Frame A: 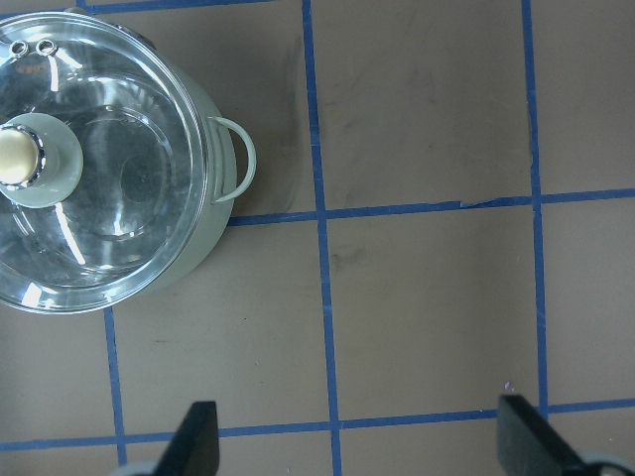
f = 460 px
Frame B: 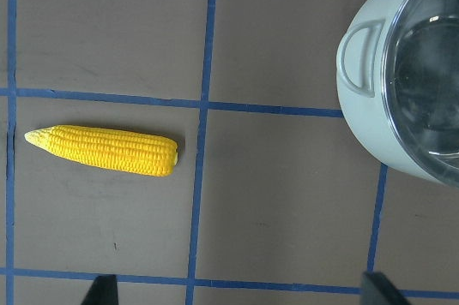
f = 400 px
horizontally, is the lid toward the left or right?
Right
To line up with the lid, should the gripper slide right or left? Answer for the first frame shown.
Left
